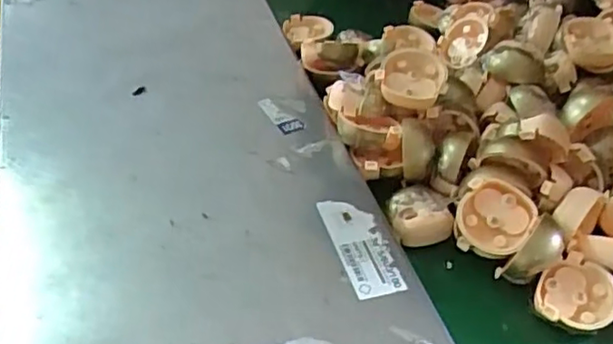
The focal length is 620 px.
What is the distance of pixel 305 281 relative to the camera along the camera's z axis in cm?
37.0

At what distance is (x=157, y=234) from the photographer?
1.264 ft

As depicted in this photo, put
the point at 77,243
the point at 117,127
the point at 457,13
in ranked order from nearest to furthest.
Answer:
1. the point at 77,243
2. the point at 117,127
3. the point at 457,13

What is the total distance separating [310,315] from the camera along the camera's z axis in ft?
1.156

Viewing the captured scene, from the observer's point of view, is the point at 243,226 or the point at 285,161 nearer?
the point at 243,226

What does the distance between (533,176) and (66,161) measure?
1.072ft

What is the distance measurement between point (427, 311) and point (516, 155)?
0.438 ft

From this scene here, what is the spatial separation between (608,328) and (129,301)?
0.952 ft

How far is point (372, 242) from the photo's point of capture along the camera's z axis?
0.394m

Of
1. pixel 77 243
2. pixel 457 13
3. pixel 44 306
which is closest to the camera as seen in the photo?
pixel 44 306

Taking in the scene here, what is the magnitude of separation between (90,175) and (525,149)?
29.9 cm

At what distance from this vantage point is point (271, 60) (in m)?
0.524

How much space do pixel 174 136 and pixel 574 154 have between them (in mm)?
286

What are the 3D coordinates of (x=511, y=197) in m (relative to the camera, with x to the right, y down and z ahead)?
(0.136, 0.017, 0.412)

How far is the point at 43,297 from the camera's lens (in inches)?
13.81

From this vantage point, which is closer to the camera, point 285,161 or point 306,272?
point 306,272

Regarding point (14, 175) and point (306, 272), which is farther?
point (14, 175)

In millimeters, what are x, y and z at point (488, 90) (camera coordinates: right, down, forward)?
(145, -65, 496)

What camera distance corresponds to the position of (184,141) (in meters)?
0.450

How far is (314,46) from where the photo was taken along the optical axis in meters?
0.509

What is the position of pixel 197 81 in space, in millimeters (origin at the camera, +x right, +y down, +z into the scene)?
(-87, -72, 494)

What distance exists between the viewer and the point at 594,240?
396 mm

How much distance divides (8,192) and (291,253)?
19.2 cm
